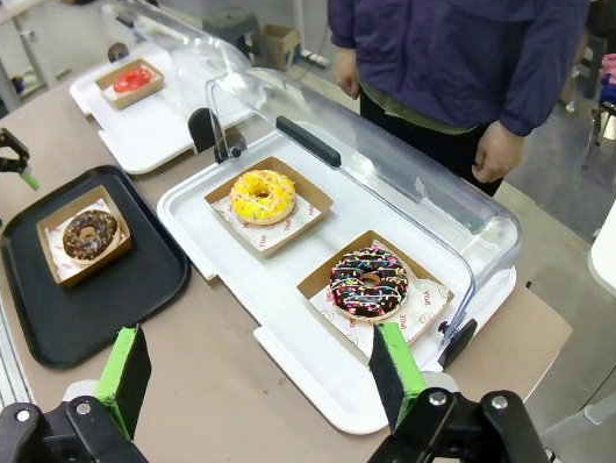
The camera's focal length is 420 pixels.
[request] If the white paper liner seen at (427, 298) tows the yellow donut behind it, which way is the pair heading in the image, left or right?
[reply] right
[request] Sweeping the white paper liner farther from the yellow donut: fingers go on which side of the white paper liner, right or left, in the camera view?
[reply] left
